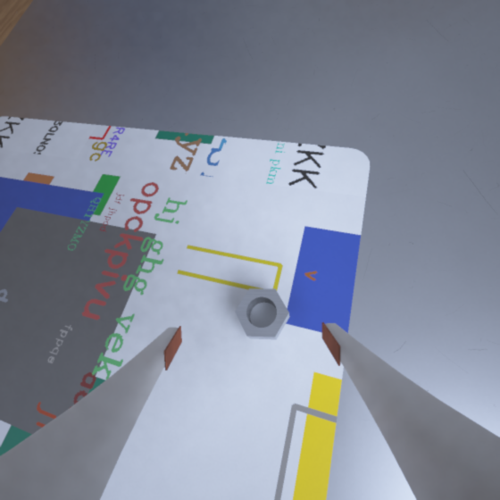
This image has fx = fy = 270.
[request] Ignoring left-right and up-down, how far ahead of the fingers along the gripper's pointing direction is the nut? Report lengths in centimetres. Just the number.
[reply] 2.8
[request] Needed: the hand-frame displacement taking the fingertips to the spot at pixel x=79, y=76. Report lengths in centimetres. Just the number. Use signs: + is left and up and forward.
[reply] (18.0, 20.0, 18.8)
[request] so is the spot at pixel x=231, y=229 left of the tool tip or what
Reply YES or NO.
[reply] YES
[request] my fingertips and the spot at pixel x=276, y=43, less than 50 centimetres apart? Reply YES or NO.
[reply] YES
